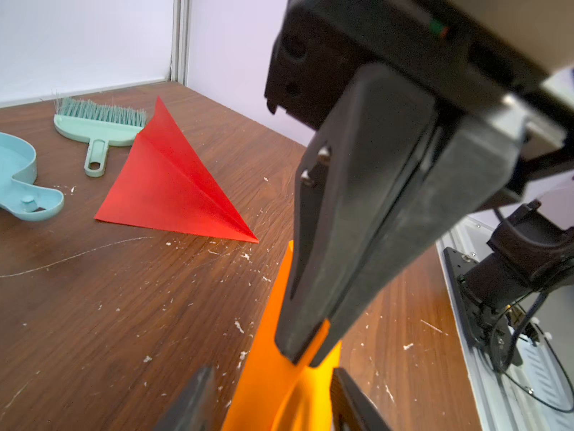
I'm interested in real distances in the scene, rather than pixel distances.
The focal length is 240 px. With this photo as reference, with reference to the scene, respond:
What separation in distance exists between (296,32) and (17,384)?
24.7cm

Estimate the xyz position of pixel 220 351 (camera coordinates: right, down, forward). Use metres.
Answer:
(-0.059, 0.112, 0.202)

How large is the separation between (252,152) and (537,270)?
458mm

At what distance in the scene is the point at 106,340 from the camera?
0.176 metres

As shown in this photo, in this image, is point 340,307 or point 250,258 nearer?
point 340,307

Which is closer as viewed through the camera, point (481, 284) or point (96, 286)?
point (96, 286)

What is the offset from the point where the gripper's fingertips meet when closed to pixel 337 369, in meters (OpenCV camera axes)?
(0.027, -0.001, 0.002)

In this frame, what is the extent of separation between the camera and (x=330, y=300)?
69 millimetres

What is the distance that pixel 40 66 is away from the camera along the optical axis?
38.2 centimetres

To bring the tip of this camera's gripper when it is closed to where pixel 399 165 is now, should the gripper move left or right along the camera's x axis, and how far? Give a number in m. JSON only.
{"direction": "right", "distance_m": 0.035}

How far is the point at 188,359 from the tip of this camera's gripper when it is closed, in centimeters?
13.5

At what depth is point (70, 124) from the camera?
0.336 m

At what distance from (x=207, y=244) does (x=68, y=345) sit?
15.0 centimetres

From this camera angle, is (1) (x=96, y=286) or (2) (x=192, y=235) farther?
(2) (x=192, y=235)

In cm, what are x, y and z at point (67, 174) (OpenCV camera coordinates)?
(-27.1, -4.7, 28.2)

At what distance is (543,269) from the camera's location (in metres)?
0.322

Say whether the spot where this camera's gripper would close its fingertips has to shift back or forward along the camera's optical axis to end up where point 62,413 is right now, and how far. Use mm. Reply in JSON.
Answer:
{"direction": "forward", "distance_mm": 47}

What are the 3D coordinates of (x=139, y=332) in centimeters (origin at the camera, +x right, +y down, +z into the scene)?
(-12.5, 9.2, 18.9)

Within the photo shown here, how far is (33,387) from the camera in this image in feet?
0.463

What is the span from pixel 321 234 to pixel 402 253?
22 millimetres

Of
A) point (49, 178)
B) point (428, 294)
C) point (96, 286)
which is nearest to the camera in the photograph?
point (96, 286)

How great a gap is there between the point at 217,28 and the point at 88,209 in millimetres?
525

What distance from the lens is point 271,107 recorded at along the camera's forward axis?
116mm

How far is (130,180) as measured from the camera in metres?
0.310

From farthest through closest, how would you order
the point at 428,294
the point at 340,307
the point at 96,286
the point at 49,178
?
the point at 428,294, the point at 49,178, the point at 96,286, the point at 340,307

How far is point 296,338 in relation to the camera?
0.070 metres

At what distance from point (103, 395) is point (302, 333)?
17.8 centimetres
